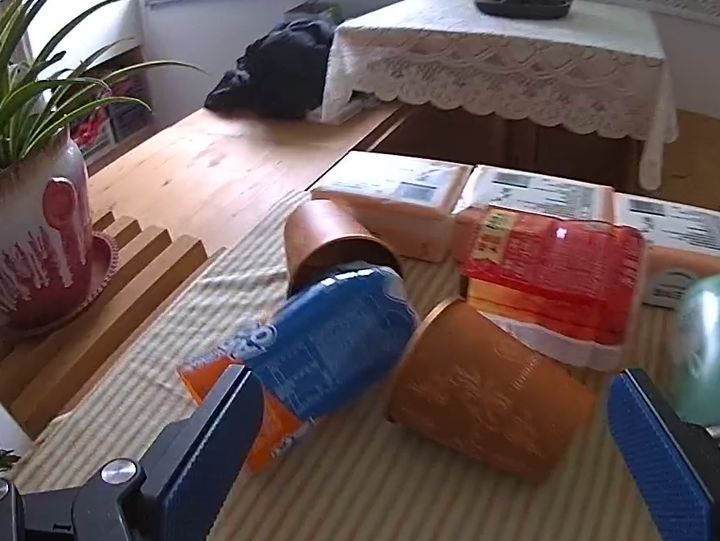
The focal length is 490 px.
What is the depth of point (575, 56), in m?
0.886
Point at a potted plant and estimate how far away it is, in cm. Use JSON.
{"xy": [25, 232], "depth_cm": 27.1}
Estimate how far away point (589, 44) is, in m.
0.881
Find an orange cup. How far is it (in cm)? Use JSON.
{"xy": [468, 387], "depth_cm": 21.3}
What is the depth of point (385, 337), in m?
0.252
